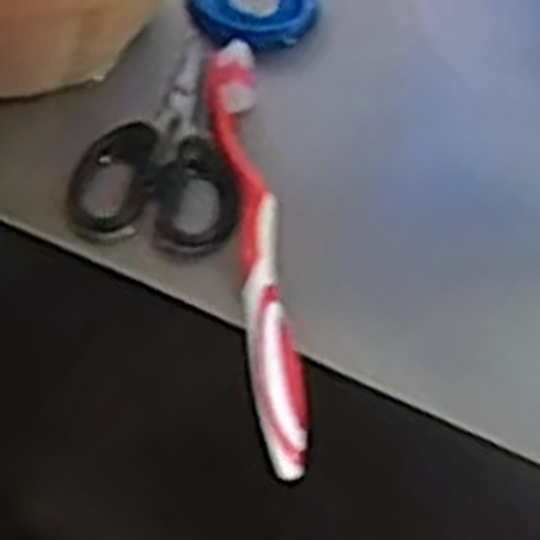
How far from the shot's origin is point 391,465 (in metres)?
0.682

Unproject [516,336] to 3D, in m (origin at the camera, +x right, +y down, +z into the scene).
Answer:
(0.095, 0.026, 0.500)

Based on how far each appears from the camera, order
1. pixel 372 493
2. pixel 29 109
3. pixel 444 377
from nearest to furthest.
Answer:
1. pixel 444 377
2. pixel 29 109
3. pixel 372 493

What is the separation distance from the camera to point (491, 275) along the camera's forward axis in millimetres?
517

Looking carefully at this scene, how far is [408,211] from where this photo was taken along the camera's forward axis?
531 millimetres

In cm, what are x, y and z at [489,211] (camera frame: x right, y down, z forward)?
(9.4, -2.5, 54.9)

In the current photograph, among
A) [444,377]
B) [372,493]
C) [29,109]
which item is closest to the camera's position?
[444,377]

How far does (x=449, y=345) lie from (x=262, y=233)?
8.2cm

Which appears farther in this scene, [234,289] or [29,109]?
[29,109]

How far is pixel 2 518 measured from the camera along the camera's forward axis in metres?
0.760

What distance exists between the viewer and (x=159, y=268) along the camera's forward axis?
494 millimetres

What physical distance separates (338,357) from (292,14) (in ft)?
0.545

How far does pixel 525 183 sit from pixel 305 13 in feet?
0.403

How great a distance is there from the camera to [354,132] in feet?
1.848

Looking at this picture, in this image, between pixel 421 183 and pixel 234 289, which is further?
pixel 421 183

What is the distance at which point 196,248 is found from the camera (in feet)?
1.642

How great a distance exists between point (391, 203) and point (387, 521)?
9.27 inches

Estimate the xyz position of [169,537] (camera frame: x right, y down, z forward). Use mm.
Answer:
(-55, 148, 743)

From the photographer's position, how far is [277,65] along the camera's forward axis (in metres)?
0.555

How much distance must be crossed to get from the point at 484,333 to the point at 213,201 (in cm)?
11.7

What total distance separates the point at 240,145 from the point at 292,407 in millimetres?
119

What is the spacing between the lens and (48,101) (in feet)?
1.766

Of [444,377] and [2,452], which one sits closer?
[444,377]
